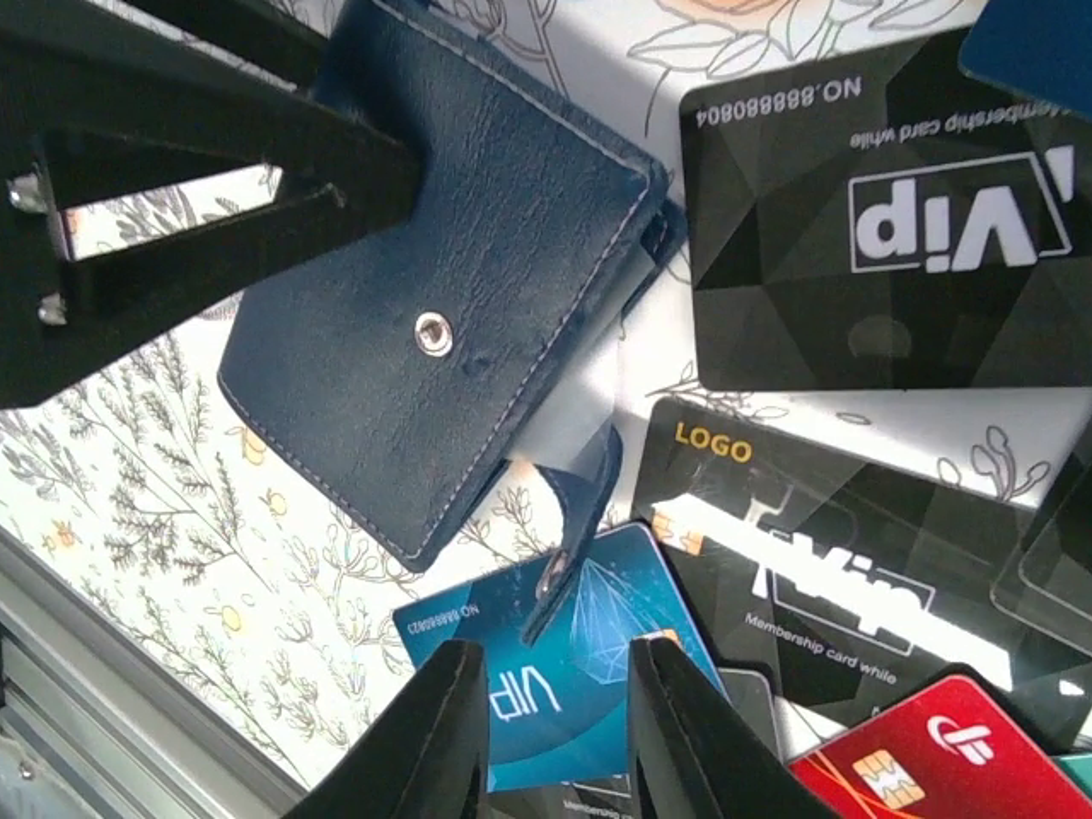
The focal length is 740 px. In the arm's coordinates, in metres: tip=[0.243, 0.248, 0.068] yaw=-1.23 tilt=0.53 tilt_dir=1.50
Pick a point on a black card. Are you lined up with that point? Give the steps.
Black card: at (944, 238)
Where the gripper would land: (712, 522)
Error right in the image ≈ 0.036 m
Error up in the image ≈ 0.054 m
Image right, in the arm's axes = (cos(yaw), sin(yaw)) = (cos(-1.23), sin(-1.23)) = (0.334, -0.942)
Image up, in the arm's axes = (-sin(yaw), cos(yaw)) = (0.942, 0.334)
Move = error right * image right + error up * image up = 0.036 * (0.334, -0.942) + 0.054 * (0.942, 0.334) = (0.063, -0.016) m
New position = tip + move = (0.243, 0.248) + (0.063, -0.016) = (0.306, 0.232) m
Distance to move = sqrt(0.063^2 + (-0.016)^2) = 0.065 m
Lined up (within 0.02 m)? 0.065 >= 0.02, so no
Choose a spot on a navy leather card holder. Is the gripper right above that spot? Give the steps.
Navy leather card holder: at (541, 231)
Where the gripper would land: (712, 522)
Error right in the image ≈ -0.028 m
Error up in the image ≈ 0.057 m
Image right, in the arm's axes = (cos(yaw), sin(yaw)) = (cos(-1.23), sin(-1.23)) = (0.334, -0.942)
Image up, in the arm's axes = (-sin(yaw), cos(yaw)) = (0.942, 0.334)
Move = error right * image right + error up * image up = -0.028 * (0.334, -0.942) + 0.057 * (0.942, 0.334) = (0.044, 0.045) m
New position = tip + move = (0.243, 0.248) + (0.044, 0.045) = (0.287, 0.293) m
Distance to move = sqrt(0.044^2 + 0.045^2) = 0.063 m
Lined up (within 0.02 m)? 0.063 >= 0.02, so no
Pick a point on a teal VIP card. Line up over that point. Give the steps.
Teal VIP card: at (557, 678)
Where the gripper would land: (712, 522)
Error right in the image ≈ -0.035 m
Error up in the image ≈ -0.046 m
Image right, in the arm's axes = (cos(yaw), sin(yaw)) = (cos(-1.23), sin(-1.23)) = (0.334, -0.942)
Image up, in the arm's axes = (-sin(yaw), cos(yaw)) = (0.942, 0.334)
Move = error right * image right + error up * image up = -0.035 * (0.334, -0.942) + (-0.046) * (0.942, 0.334) = (-0.055, 0.018) m
New position = tip + move = (0.243, 0.248) + (-0.055, 0.018) = (0.188, 0.266) m
Distance to move = sqrt((-0.055)^2 + 0.018^2) = 0.058 m
Lined up to begin with (within 0.02 m)? 0.058 >= 0.02, so no
